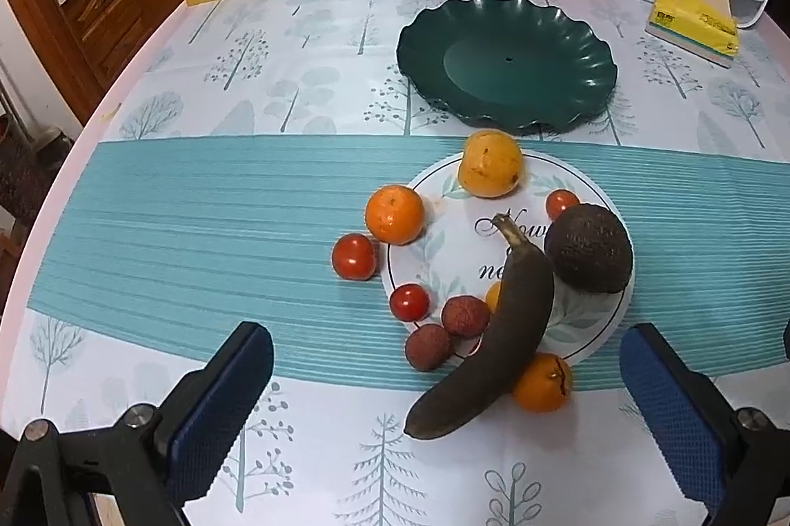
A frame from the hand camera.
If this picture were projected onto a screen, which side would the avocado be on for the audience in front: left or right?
right
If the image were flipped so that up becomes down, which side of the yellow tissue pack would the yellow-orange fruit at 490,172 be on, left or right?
left
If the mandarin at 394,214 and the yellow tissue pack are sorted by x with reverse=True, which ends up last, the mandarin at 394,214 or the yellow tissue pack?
the mandarin
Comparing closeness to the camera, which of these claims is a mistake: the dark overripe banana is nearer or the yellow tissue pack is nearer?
the yellow tissue pack is nearer
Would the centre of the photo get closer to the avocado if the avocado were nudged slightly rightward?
no
